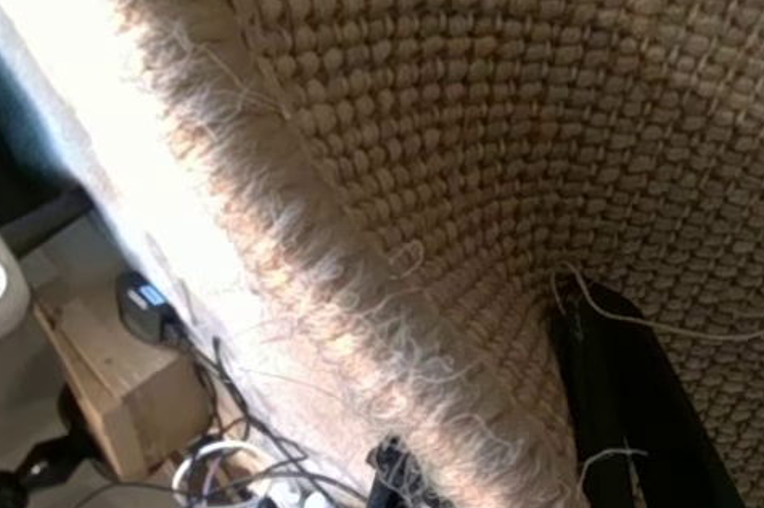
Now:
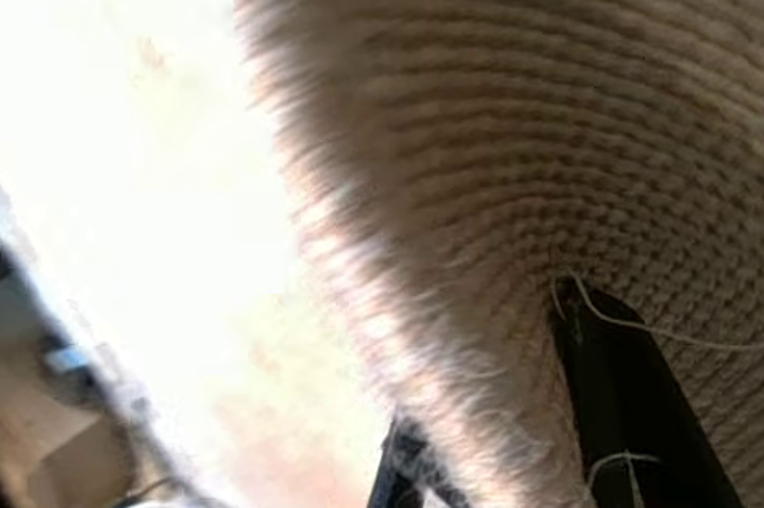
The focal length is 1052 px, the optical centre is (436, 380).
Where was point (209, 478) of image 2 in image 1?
[284, 418]
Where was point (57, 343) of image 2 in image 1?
[137, 280]
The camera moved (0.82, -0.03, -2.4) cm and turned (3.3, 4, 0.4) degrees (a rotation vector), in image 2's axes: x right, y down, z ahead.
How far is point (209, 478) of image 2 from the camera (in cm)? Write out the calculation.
Match in image 1: (284, 418)
Lens distortion: small
With the camera's turn undone = (284, 418) rotated by (-3.3, -4, -0.4) degrees = (208, 481)
Shift in y = 481 - 478 = 3 px, too small to triangulate
Depth ≈ 114.3 cm
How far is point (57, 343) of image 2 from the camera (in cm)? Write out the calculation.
Match in image 1: (137, 280)
Lens distortion: small
With the camera's turn undone = (137, 280) rotated by (-3.3, -4, -0.4) degrees = (57, 342)
Shift in y = 342 - 343 = -1 px, too small to triangulate
Depth ≈ 136.4 cm
